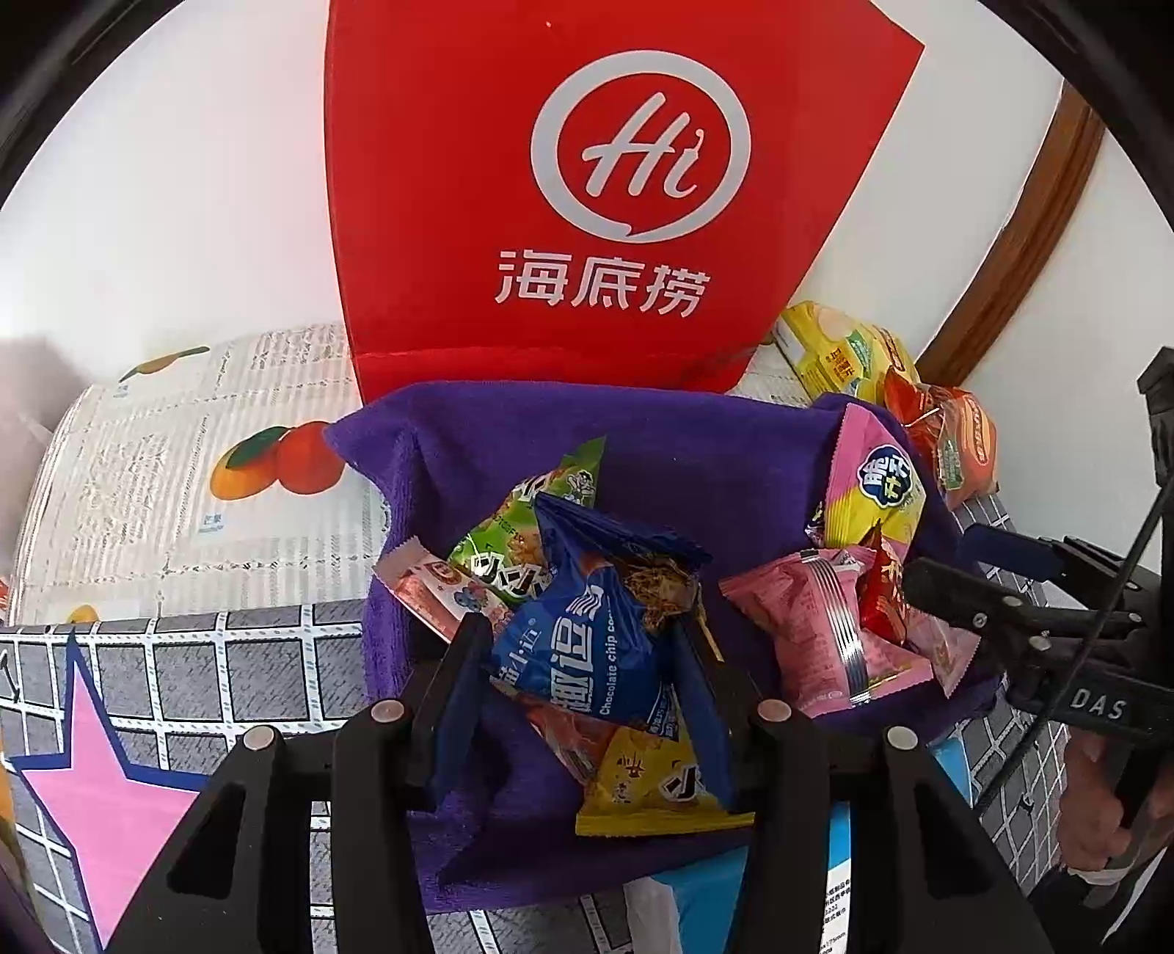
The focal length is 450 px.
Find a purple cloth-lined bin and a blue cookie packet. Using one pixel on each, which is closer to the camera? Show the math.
Purple cloth-lined bin: pixel (727, 472), depth ≈ 24.5 cm
Blue cookie packet: pixel (577, 647), depth ≈ 10.2 cm
Depths: 10.2 < 24.5
Closer to the camera: blue cookie packet
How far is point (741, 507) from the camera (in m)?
0.238
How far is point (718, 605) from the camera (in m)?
0.205
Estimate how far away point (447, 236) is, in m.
0.142
